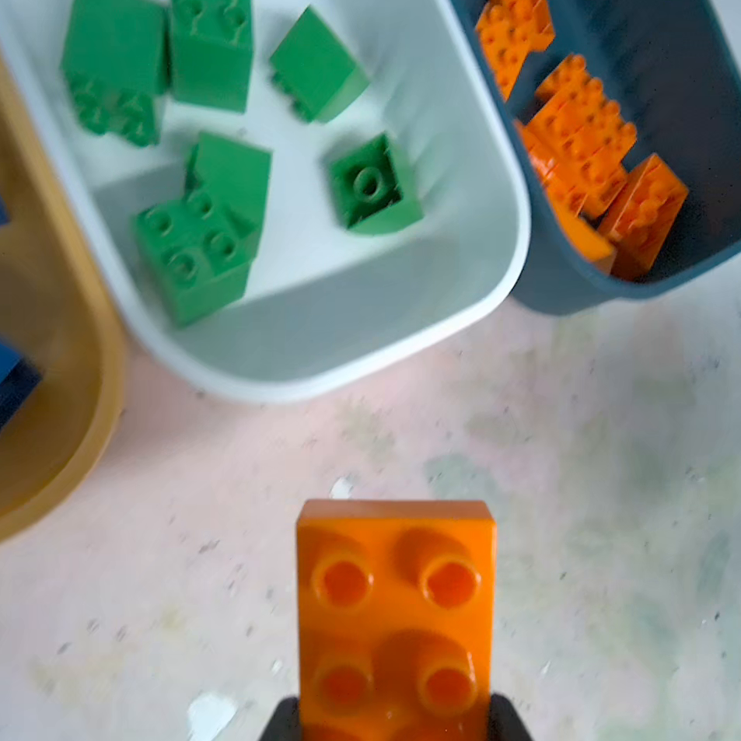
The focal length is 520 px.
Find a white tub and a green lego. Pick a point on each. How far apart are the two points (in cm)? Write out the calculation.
White tub: at (350, 301), depth: about 25.3 cm
Green lego: at (319, 74), depth: about 23.8 cm
Gap across the image: about 9.5 cm
Depth gap = 25.3 - 23.8 = 1.5 cm
Total distance = sqrt(gap across the image^2 + depth gap^2) = sqrt(9.5^2 + 1.5^2) = 9.6 cm
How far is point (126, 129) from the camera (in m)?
0.21
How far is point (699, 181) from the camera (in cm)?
30.5
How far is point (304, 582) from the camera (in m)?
0.08
